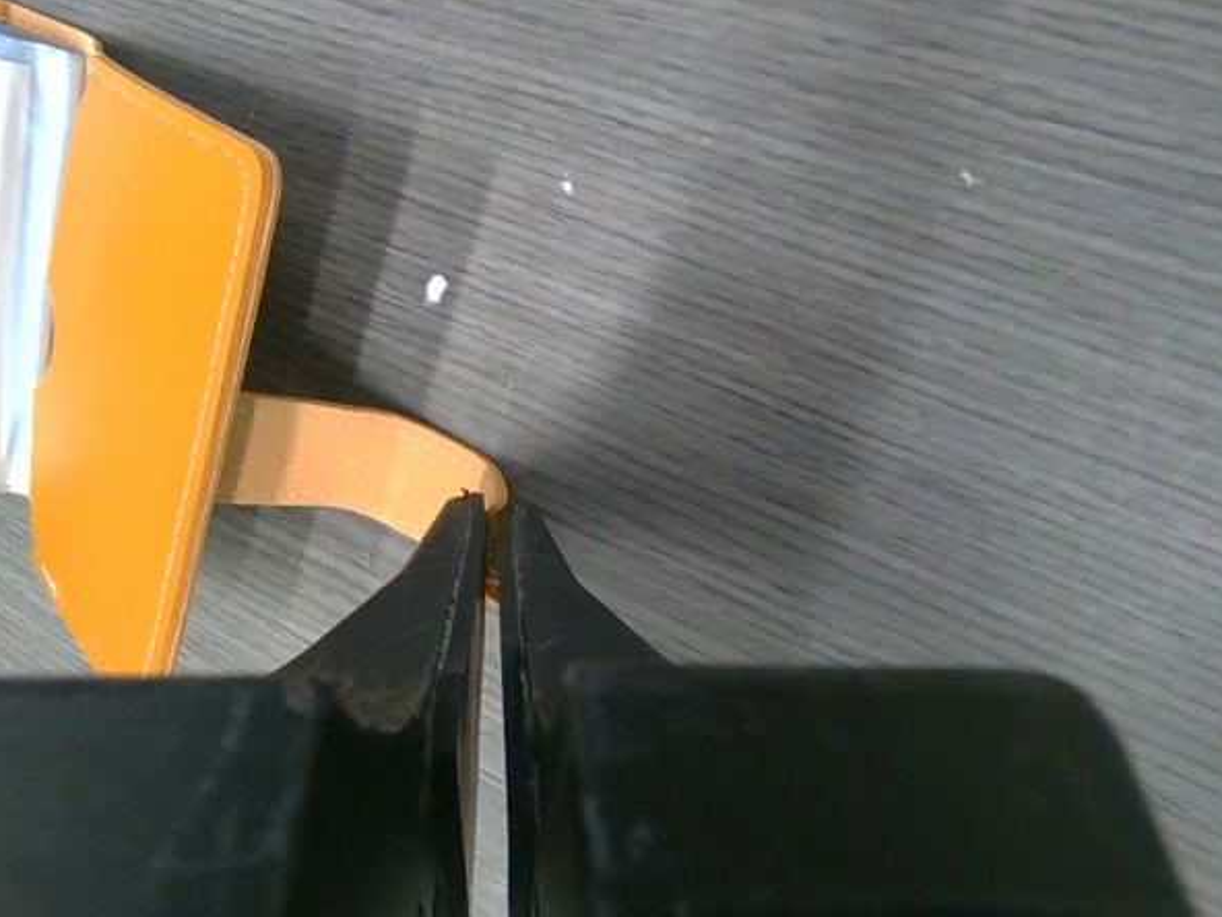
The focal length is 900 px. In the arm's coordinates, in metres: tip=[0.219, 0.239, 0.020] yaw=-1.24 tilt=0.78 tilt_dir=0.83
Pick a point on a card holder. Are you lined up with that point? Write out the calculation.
Card holder: pixel (36, 213)
Spot straight below the gripper: (513, 509)
Error right in the image ≈ -0.097 m
Error up in the image ≈ 0.051 m
Image right, in the arm's axes = (cos(yaw), sin(yaw)) = (cos(-1.24), sin(-1.24)) = (0.325, -0.946)
Image up, in the arm's axes = (-sin(yaw), cos(yaw)) = (0.946, 0.325)
Move = error right × image right + error up × image up = -0.097 × (0.325, -0.946) + 0.051 × (0.946, 0.325) = (0.017, 0.108) m
New position = tip + move = (0.219, 0.239) + (0.017, 0.108) = (0.236, 0.347) m
Distance to move = √(0.017² + 0.108²) = 0.109 m
Lined up (within 0.02 m)? 0.109 ≥ 0.02, so no
